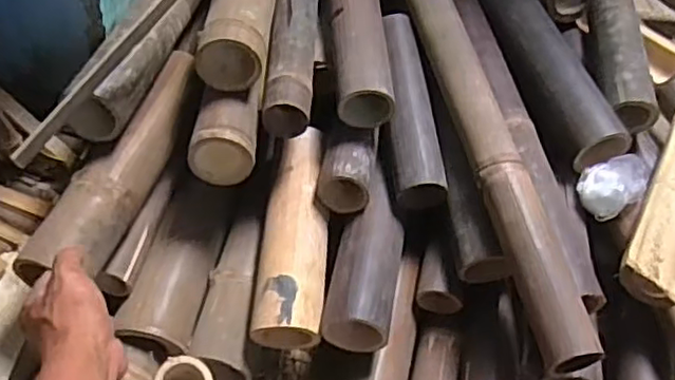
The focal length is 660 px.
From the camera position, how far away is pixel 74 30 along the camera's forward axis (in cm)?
69.9

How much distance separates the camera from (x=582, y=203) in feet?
2.539

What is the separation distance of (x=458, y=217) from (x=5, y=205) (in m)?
0.492

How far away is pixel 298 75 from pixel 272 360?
1.063 ft

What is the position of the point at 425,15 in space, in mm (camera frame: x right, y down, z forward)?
(105, -209, 781)

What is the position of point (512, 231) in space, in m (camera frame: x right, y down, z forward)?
(0.169, 0.040, 0.643)

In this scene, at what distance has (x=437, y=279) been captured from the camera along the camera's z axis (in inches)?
28.41

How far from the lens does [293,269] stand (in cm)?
68.0

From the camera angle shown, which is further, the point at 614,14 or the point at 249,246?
the point at 614,14

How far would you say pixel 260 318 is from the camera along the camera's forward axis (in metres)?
0.667

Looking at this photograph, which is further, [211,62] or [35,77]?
[35,77]

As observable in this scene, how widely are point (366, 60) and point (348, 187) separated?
13.9 centimetres

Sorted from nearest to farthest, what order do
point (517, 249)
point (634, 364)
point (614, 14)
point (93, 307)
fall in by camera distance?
point (93, 307) < point (517, 249) < point (634, 364) < point (614, 14)

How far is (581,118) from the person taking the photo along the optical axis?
0.769 meters

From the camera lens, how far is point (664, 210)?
76.9cm

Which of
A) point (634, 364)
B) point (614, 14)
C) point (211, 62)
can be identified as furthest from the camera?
point (614, 14)

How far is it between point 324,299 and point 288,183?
0.434 feet

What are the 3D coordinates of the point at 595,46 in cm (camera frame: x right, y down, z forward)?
(35.2, -19.6, 89.3)

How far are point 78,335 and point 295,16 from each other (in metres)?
0.436

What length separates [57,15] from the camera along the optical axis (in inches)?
27.21

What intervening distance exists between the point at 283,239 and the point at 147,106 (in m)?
0.205

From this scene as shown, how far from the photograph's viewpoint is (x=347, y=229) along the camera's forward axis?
28.43 inches

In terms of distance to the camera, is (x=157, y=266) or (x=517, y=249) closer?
(x=517, y=249)
